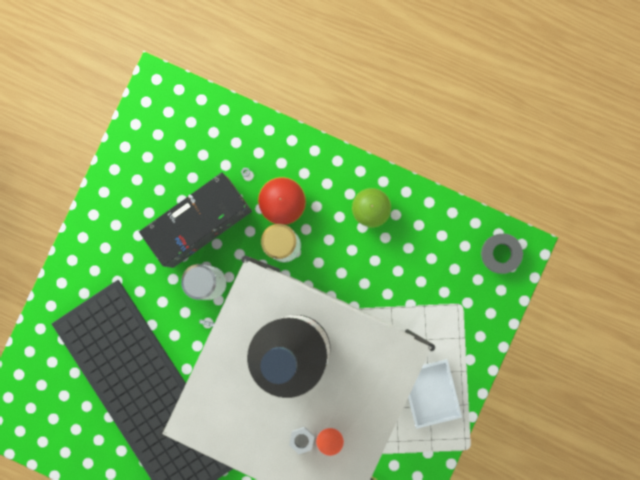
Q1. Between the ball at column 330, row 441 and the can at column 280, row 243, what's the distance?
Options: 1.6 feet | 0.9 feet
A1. 1.6 feet

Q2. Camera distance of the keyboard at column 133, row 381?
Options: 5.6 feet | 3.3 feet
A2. 5.6 feet

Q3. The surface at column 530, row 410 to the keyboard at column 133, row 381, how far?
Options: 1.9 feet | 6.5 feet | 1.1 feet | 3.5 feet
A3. 3.5 feet

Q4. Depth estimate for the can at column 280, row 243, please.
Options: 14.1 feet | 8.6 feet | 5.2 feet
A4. 5.2 feet

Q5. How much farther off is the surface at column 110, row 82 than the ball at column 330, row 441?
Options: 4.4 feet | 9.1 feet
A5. 4.4 feet

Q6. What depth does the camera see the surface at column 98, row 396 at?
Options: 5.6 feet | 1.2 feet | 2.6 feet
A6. 5.6 feet

